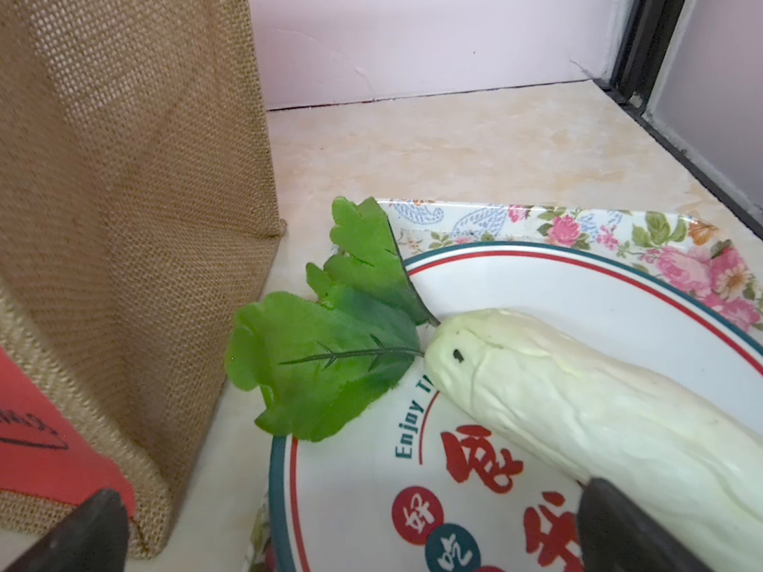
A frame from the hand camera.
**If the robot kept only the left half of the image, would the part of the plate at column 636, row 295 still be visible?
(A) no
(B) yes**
A

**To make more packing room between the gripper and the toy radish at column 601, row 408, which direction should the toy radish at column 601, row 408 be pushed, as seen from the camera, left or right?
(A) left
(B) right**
B

